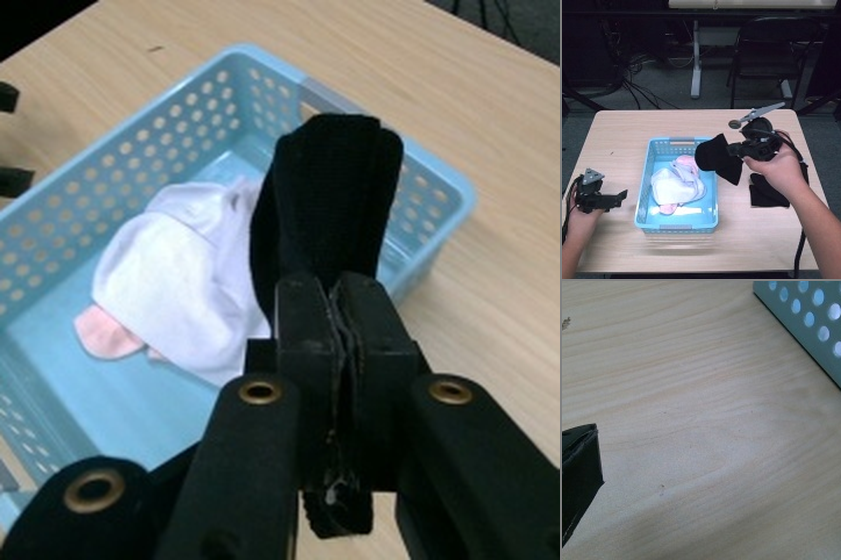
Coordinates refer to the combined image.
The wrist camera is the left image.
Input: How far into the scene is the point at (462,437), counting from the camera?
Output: Approx. 0.061m.
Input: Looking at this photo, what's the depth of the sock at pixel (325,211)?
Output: Approx. 0.134m.
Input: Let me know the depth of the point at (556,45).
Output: Approx. 1.431m.
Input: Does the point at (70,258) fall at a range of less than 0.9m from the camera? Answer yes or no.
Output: Yes.
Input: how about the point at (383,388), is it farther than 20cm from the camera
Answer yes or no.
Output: No.
